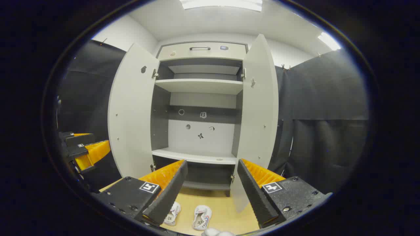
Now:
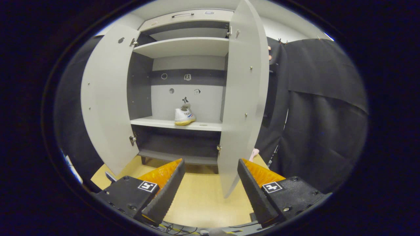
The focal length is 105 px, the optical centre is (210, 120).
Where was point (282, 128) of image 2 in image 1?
[287, 154]
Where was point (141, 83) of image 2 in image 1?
[160, 116]
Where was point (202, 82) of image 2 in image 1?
[217, 120]
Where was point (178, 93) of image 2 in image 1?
[194, 129]
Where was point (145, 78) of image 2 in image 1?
[164, 112]
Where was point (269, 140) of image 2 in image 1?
[276, 166]
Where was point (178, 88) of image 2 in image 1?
[195, 124]
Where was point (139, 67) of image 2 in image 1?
[159, 100]
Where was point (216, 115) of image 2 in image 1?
[229, 151]
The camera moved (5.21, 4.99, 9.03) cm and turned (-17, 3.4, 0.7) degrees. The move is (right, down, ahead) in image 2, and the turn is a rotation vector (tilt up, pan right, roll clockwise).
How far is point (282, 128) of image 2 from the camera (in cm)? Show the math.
Match in image 1: (287, 154)
Lens distortion: too large to triangulate
Estimated depth ≈ 97.4 cm
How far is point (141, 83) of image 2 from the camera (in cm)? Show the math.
Match in image 1: (160, 116)
Lens distortion: too large to triangulate
Estimated depth ≈ 49.0 cm
